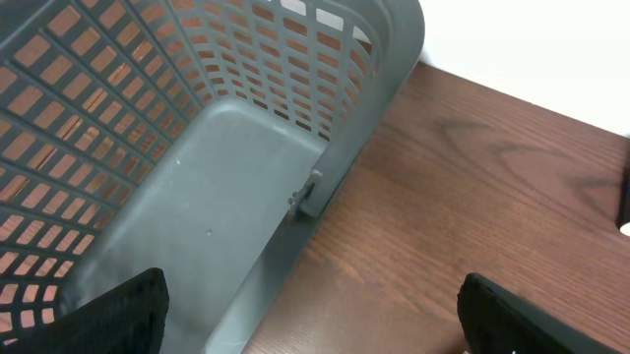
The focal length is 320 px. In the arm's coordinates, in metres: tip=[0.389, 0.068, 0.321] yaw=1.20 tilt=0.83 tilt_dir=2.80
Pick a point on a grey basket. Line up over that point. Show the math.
Grey basket: at (226, 94)
Going straight down, the gripper lands at: (323, 299)
Offset right in the picture ≈ -0.138 m
Offset up in the picture ≈ 0.269 m
Picture right, in the arm's axes = (cos(yaw), sin(yaw)) = (cos(1.20), sin(1.20)) = (0.362, 0.932)
Picture up, in the arm's axes = (-sin(yaw), cos(yaw)) = (-0.932, 0.362)
Move = offset right · picture right + offset up · picture up = -0.138 · (0.362, 0.932) + 0.269 · (-0.932, 0.362) = (-0.301, -0.031) m
Target = tip + move = (0.389, 0.068) + (-0.301, -0.031) = (0.088, 0.037) m
Distance to move = √((-0.301)² + (-0.031)²) = 0.303 m
Lined up before the move (within 0.02 m)? 0.303 ≥ 0.02, so no
